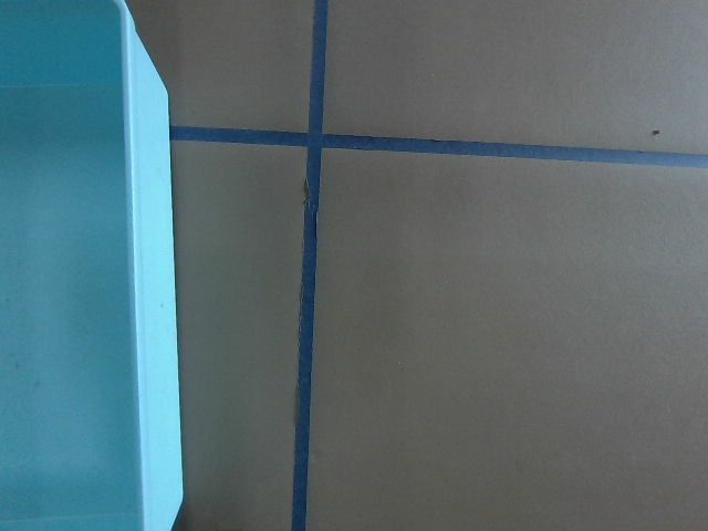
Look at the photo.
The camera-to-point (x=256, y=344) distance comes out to 0.370 meters.
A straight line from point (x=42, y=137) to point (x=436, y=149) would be 0.282 meters long.
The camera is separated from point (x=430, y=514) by 0.376 meters.
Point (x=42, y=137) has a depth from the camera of 0.360 meters.
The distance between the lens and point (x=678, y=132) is 0.395 meters.
